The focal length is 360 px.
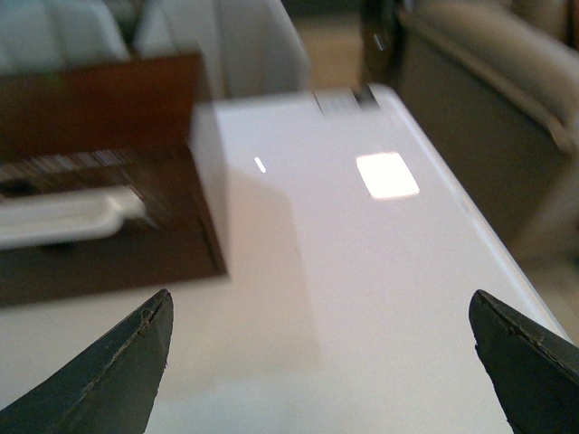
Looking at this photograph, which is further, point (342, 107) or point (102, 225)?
point (342, 107)

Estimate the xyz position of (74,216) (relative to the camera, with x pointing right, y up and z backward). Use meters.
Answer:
(-0.202, 0.004, -0.335)

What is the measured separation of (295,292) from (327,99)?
1.473ft

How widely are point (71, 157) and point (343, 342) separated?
1.090 ft

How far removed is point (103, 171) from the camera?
0.325 meters

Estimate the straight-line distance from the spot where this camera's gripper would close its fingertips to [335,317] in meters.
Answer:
0.342

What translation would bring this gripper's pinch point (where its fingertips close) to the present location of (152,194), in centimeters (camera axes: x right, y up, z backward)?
(-14.1, 4.8, -24.7)

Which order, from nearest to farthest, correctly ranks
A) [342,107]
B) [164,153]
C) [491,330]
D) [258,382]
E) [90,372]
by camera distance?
[90,372], [491,330], [164,153], [258,382], [342,107]

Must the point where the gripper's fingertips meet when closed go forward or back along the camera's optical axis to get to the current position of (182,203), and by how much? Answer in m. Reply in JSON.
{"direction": "forward", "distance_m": 0.260}

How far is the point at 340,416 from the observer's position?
0.359m

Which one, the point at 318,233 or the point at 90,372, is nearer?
the point at 90,372

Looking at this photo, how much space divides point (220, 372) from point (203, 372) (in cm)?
1.9

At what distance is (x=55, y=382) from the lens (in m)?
0.067

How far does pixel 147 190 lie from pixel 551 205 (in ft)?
3.509

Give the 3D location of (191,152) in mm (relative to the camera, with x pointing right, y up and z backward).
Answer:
(-88, 62, -321)

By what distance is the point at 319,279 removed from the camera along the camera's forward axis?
0.458 metres

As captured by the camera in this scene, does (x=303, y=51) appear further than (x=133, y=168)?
Yes

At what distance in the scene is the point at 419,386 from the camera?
1.231ft

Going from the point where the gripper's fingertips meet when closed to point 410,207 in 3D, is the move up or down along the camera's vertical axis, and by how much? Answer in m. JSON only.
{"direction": "up", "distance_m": 0.043}

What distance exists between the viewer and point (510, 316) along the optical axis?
0.282 ft

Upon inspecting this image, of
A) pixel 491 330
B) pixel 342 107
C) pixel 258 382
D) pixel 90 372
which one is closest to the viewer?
pixel 90 372

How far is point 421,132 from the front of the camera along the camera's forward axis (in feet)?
2.182

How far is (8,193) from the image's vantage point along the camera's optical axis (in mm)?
321

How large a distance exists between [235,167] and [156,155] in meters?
0.271

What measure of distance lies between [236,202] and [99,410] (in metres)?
0.476

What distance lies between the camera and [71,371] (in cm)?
7.0

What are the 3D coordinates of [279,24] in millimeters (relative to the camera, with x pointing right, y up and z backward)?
(-25, 464, -844)
